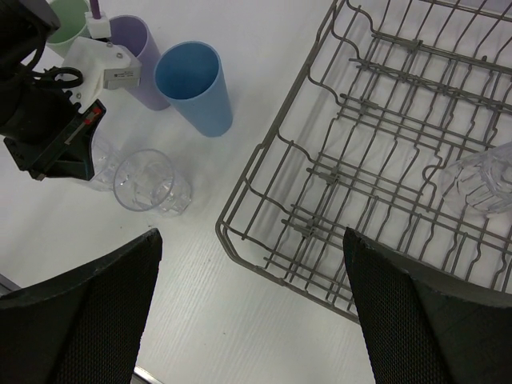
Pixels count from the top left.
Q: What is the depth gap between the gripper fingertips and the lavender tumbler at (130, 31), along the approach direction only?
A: 380 mm ahead.
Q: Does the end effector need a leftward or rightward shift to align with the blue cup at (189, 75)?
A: Confirmed: left.
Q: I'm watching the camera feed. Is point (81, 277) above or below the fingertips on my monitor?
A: In the photo, point (81, 277) is below the fingertips.
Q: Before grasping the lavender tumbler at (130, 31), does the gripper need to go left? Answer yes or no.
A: Yes.
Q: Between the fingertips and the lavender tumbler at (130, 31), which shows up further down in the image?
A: The fingertips are further down in the image.
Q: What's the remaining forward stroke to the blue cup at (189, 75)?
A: Something like 328 mm.
